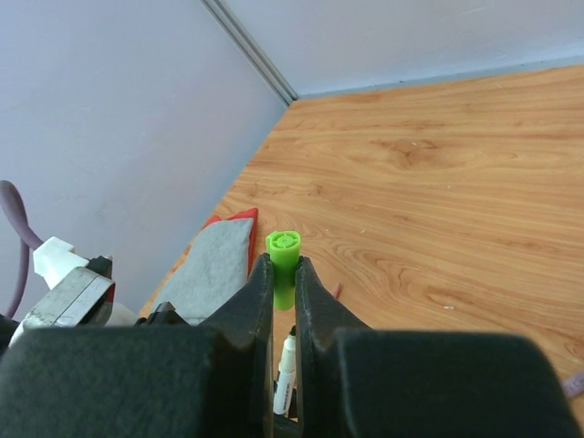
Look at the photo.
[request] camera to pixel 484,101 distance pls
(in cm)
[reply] Around 49.9 cm.
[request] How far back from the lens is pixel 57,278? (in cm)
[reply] Around 20.1 cm.
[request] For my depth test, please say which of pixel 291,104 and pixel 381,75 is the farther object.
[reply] Pixel 291,104.
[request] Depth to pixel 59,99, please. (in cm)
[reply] Around 65.3 cm.
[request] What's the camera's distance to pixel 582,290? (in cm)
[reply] Around 30.2 cm.
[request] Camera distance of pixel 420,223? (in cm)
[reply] Around 44.6 cm.
